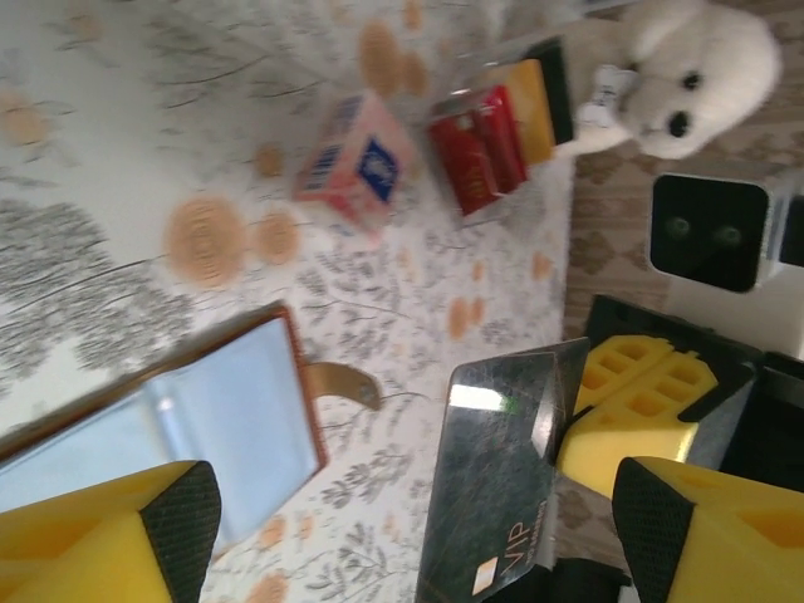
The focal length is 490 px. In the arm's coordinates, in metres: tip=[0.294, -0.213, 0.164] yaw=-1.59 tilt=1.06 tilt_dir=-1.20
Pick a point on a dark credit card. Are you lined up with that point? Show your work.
Dark credit card: pixel (496, 478)
Going straight down, the gripper lands at: (55, 378)
Error right in the image ≈ 0.044 m
Error up in the image ≈ -0.018 m
Image right, in the arm's axes = (cos(yaw), sin(yaw)) = (cos(-1.59), sin(-1.59)) = (-0.019, -1.000)
Image up, in the arm's axes = (-sin(yaw), cos(yaw)) = (1.000, -0.019)
Move = error right × image right + error up × image up = 0.044 × (-0.019, -1.000) + (-0.018) × (1.000, -0.019) = (-0.019, -0.044) m
Goal = tip + move = (0.294, -0.213) + (-0.019, -0.044) = (0.275, -0.257) m
Length of the move = √((-0.019)² + (-0.044)²) = 0.048 m
Lined up (within 0.02 m)? 0.048 ≥ 0.02, so no
